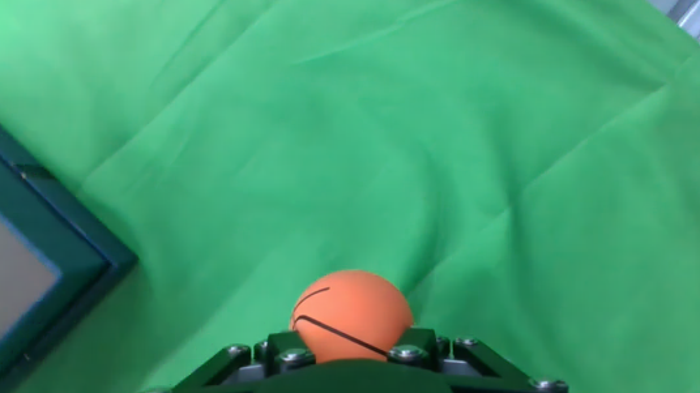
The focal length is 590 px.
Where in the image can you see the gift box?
(30, 253)

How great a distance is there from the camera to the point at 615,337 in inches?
13.28

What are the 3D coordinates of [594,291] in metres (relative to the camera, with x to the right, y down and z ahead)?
(0.140, 0.054, 0.338)

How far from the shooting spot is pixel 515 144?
33.9 centimetres

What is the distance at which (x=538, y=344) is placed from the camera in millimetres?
338

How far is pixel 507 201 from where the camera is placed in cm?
33.8

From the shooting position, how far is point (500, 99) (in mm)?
339

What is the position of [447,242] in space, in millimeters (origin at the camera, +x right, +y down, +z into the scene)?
(56, 26, 340)

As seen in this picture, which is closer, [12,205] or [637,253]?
[12,205]

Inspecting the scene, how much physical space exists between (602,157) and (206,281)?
0.239m

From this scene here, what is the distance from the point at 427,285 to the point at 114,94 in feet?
0.698

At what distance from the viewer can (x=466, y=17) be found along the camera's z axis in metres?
0.339

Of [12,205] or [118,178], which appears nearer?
[12,205]

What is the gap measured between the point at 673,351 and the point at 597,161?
0.381 ft

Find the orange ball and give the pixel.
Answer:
[350, 316]

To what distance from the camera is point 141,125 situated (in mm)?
346

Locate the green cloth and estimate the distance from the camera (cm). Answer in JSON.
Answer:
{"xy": [464, 142], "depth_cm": 34.0}

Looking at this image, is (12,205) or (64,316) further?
(64,316)

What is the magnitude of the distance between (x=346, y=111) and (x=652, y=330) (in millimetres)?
215

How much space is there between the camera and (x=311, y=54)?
343 millimetres
